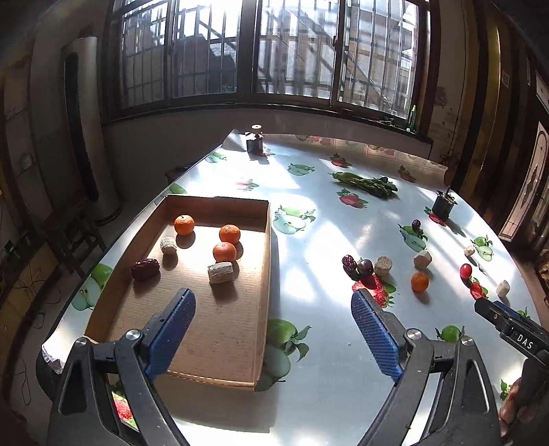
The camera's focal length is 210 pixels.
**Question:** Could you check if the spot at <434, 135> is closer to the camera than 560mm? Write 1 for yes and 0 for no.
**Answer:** 0

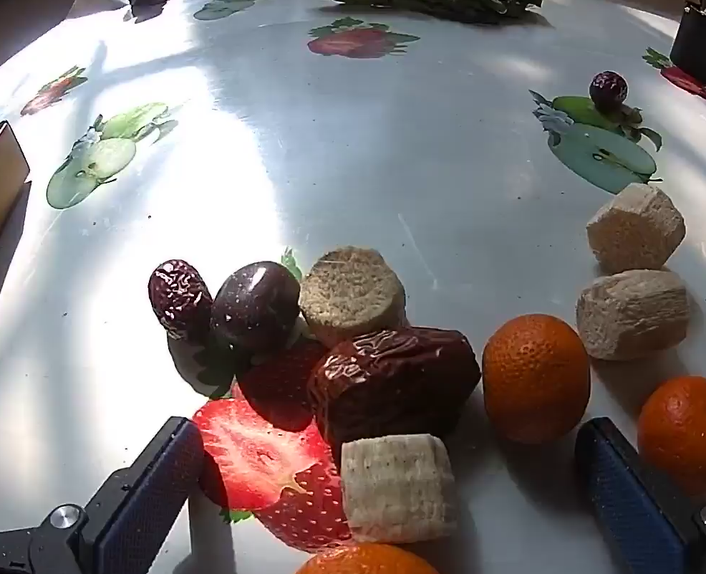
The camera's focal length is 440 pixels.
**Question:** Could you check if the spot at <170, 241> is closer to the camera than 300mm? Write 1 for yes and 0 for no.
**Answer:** 1

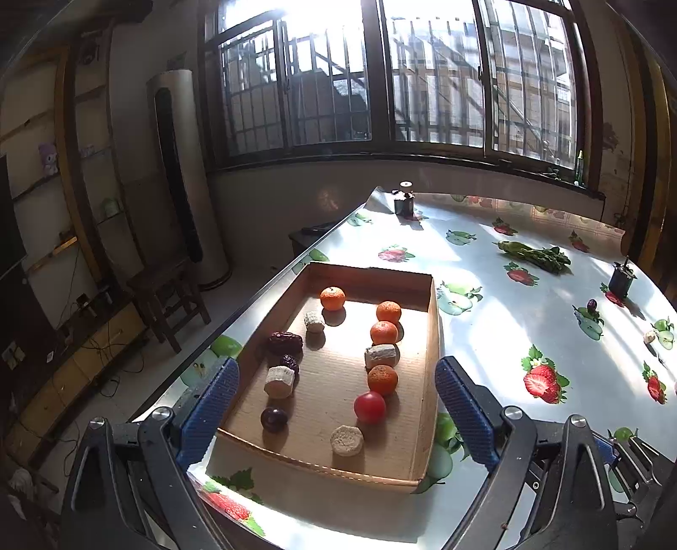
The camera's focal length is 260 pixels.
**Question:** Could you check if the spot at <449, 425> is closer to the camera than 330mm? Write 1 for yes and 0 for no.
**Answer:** 1

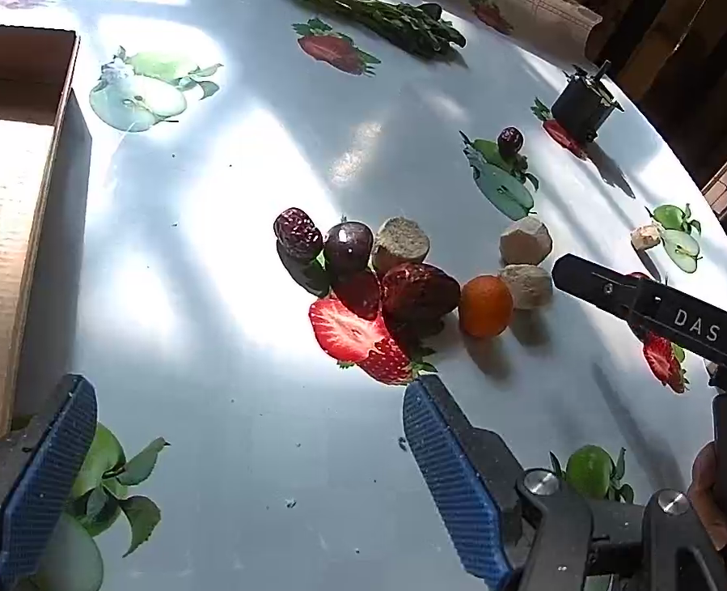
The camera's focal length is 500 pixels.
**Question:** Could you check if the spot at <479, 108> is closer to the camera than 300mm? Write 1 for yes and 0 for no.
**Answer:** 0

